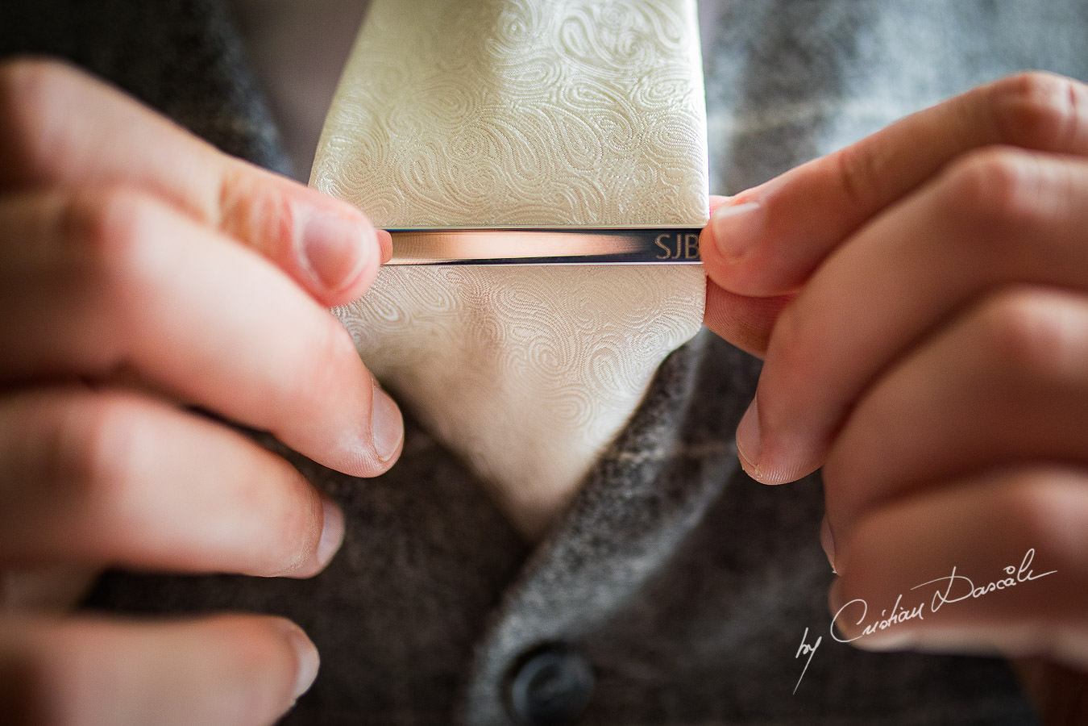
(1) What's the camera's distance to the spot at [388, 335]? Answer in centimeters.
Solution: 10.8
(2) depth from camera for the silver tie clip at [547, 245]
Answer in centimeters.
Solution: 10.3
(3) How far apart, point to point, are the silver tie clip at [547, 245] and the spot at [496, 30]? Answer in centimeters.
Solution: 3.5
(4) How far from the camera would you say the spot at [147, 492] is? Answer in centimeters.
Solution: 7.7
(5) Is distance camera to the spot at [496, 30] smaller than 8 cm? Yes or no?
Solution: no
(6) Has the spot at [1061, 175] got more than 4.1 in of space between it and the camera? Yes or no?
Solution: no
